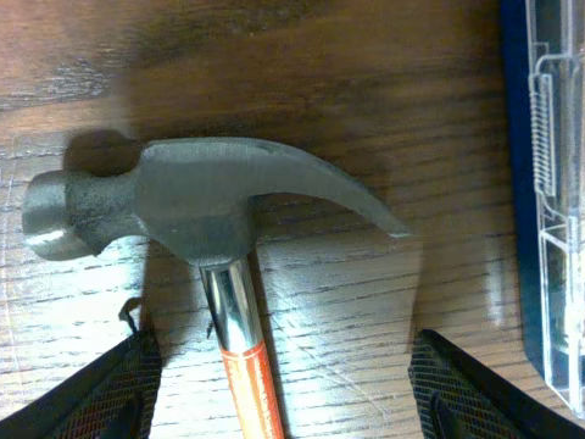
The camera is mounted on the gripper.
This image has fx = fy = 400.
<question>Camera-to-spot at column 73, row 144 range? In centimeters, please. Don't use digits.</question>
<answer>Eight centimetres</answer>
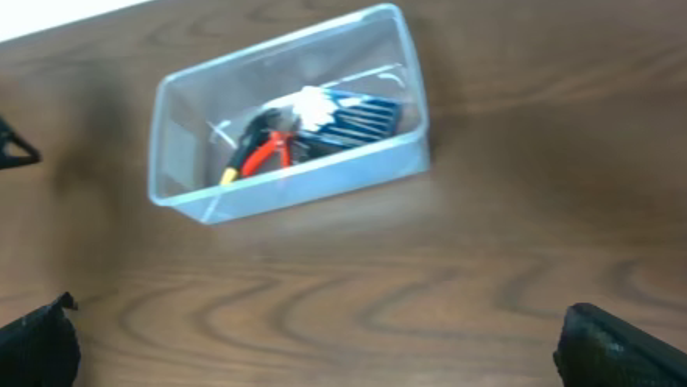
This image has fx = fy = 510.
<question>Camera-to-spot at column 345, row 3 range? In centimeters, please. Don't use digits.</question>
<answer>Seventy-two centimetres</answer>
